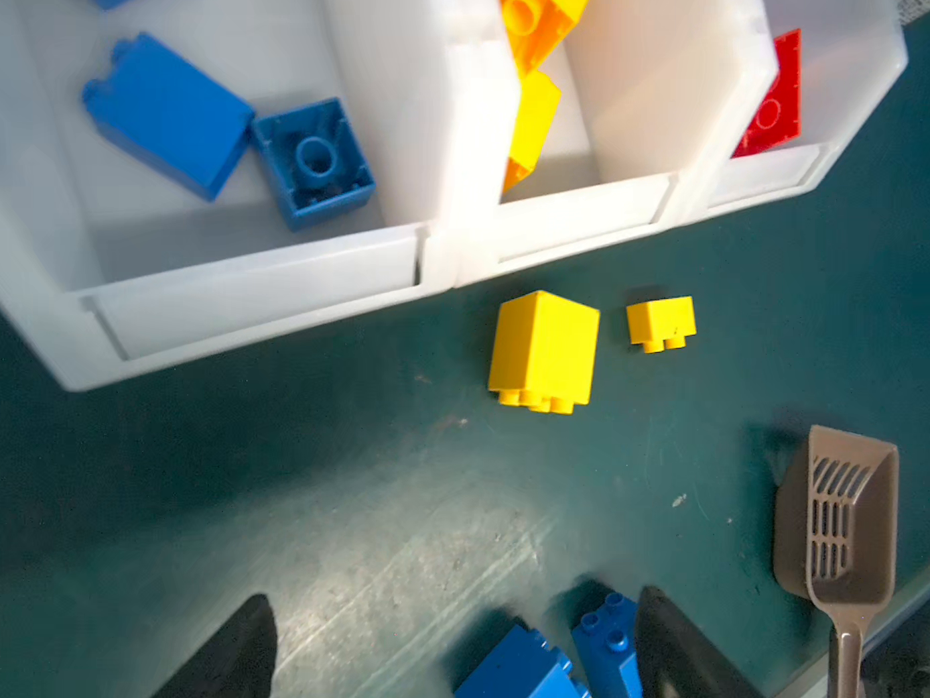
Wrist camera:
### Looking at a see-through print of this image from behind, is the blue brick at (316, 165) to the left or right of the blue lego at (164, 112)? Return JSON.
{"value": "left"}

### Would pushing the blue brick at (316, 165) toward the gripper mean moving it rightward in the camera's view? Return JSON.
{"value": "yes"}

